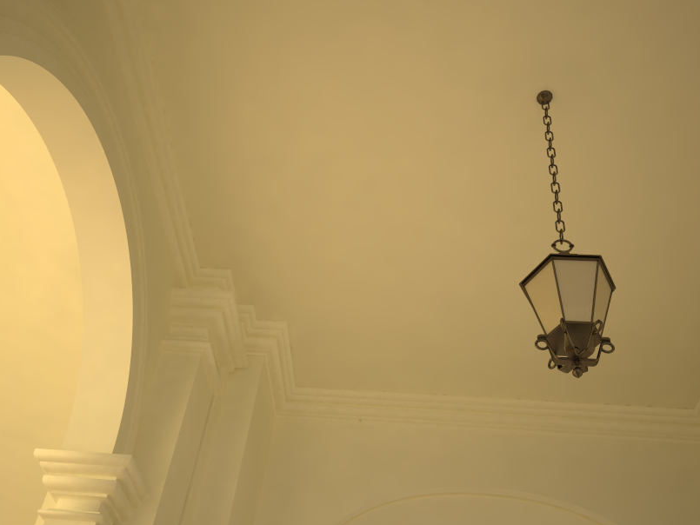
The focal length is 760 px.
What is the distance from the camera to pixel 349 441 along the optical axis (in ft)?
25.3

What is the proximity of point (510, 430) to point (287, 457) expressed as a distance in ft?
7.63

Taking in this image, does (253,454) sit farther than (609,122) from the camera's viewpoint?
Yes

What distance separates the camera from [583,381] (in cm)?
755

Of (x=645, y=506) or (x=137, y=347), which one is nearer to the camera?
(x=137, y=347)

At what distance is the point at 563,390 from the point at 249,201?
369cm

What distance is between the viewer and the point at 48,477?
193 inches

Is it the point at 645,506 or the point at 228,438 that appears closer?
the point at 228,438

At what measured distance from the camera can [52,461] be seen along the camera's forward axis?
195 inches

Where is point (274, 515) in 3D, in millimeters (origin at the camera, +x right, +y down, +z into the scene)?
(-728, 2432, 7066)

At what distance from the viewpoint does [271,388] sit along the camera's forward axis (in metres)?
7.67

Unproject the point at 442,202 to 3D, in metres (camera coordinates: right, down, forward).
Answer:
(0.73, -0.46, 6.29)

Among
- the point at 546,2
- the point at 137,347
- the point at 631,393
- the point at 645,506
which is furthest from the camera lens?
the point at 631,393

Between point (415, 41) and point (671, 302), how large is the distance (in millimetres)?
3246

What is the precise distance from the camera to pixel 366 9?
17.5 feet

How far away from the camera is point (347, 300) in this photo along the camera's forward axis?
23.3 ft

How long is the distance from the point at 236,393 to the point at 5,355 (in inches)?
121

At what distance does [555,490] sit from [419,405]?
1595mm

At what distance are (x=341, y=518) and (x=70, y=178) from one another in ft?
13.0

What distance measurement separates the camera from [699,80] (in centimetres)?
547

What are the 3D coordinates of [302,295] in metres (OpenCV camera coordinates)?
(-0.44, 0.30, 7.10)

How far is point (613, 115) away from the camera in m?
5.68

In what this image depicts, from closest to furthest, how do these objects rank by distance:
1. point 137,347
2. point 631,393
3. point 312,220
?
point 137,347
point 312,220
point 631,393
